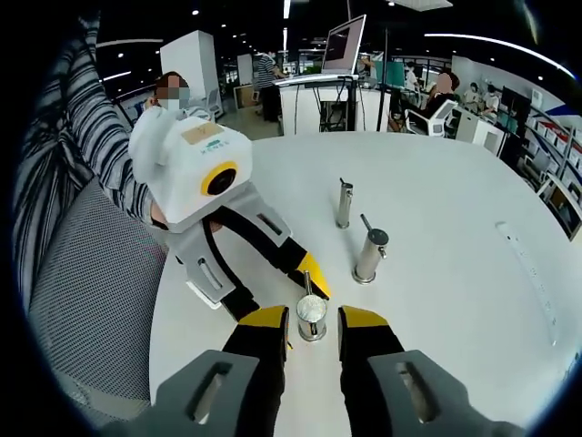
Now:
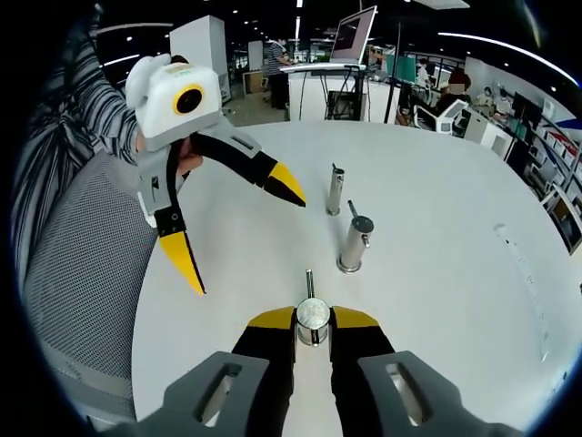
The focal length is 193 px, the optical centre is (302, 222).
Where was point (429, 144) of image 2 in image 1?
[426, 149]
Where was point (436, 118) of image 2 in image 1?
[428, 121]
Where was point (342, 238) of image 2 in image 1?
[356, 250]
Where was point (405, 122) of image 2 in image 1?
[397, 127]
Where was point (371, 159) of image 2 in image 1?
[372, 170]
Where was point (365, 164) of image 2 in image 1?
[367, 175]
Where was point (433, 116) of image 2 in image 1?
[424, 119]
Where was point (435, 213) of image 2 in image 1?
[438, 218]
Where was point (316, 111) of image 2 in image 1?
[310, 123]
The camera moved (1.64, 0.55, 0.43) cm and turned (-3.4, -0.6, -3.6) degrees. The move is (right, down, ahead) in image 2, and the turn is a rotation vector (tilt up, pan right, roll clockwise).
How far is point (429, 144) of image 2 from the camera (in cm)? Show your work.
Match in image 1: (426, 149)
Lens distortion: too large to triangulate
Depth ≈ 43.2 cm
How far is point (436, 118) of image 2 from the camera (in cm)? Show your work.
Match in image 1: (428, 121)
Lens distortion: too large to triangulate
Depth ≈ 138.5 cm
